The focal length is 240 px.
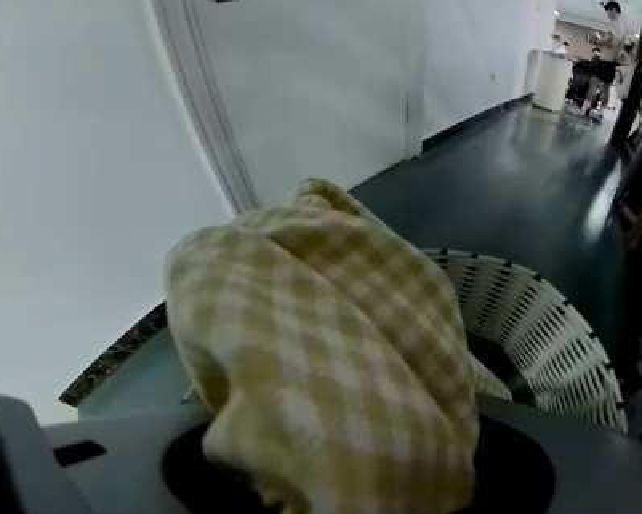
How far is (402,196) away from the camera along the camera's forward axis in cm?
102.9

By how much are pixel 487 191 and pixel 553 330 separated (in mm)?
1007

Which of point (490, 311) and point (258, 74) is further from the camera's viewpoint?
point (258, 74)

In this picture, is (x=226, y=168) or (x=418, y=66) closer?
(x=226, y=168)

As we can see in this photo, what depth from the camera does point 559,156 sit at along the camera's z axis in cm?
114.0

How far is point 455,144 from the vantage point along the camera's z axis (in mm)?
1352

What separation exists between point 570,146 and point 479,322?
2258 millimetres

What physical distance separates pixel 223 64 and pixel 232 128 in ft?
0.612

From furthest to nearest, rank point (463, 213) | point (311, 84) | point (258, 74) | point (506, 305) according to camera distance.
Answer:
point (463, 213) > point (311, 84) > point (258, 74) > point (506, 305)

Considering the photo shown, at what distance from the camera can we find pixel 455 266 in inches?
10.55

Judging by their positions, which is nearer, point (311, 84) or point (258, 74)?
point (258, 74)

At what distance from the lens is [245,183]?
787 millimetres

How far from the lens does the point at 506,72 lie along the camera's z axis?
5.238ft

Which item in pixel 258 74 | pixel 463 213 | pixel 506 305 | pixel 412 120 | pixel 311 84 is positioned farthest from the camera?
pixel 412 120

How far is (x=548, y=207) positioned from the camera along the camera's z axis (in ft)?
2.657

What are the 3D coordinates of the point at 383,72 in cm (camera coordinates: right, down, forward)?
(24.3, -80.7, 88.7)

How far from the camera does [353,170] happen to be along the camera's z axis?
1074 mm

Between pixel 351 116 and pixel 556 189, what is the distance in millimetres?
1126

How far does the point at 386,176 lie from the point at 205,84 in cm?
89.0

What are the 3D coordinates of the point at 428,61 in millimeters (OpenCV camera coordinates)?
(522, -1045, 997)

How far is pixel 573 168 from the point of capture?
3.337 ft

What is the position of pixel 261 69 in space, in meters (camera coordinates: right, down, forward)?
(-0.194, -0.562, 0.633)

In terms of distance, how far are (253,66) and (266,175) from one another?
1.149 ft
